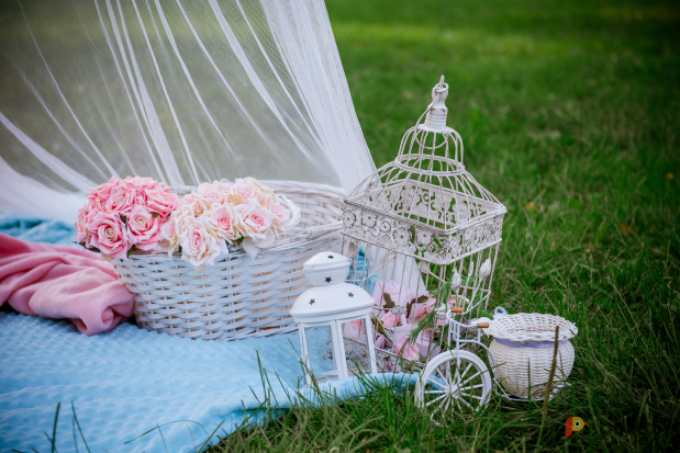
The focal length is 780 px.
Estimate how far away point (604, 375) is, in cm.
113.1
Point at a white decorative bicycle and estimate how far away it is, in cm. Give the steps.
Pixel: (509, 372)
Opposite edges: (415, 387), (577, 331)
Size in the image = sqrt((577 - 415)^2 + (387 - 331)^2) = 171 px
Actual size ≈ 24.4 cm
Depth = focal length * actual size / size in the image = 780 * 24.4 / 171 = 111.3 cm
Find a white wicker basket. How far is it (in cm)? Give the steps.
Pixel: (236, 278)
Opposite edges: (137, 324), (340, 227)
Size in the image = sqrt((340 - 137)^2 + (324 - 227)^2) = 225 px
Actual size ≈ 37.7 cm
Depth = focal length * actual size / size in the image = 780 * 37.7 / 225 = 130.7 cm
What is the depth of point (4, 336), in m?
1.30
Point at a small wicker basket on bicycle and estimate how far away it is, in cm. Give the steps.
Pixel: (531, 352)
Opposite edges: (509, 393), (549, 315)
Size in the image = sqrt((549 - 509)^2 + (393 - 315)^2) = 88 px
Actual size ≈ 12.5 cm
Depth = focal length * actual size / size in the image = 780 * 12.5 / 88 = 110.8 cm
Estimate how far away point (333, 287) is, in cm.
113.7
